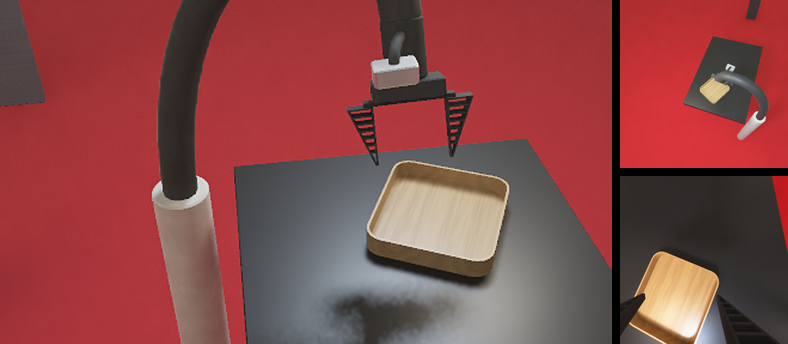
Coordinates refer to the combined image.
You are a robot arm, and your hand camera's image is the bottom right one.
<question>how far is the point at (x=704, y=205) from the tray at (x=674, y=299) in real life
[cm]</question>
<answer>28.1</answer>
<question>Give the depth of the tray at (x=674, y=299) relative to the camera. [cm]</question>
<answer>26.8</answer>
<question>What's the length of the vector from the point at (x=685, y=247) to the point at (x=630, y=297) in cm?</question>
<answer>21.1</answer>
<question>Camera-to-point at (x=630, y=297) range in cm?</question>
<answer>27.4</answer>
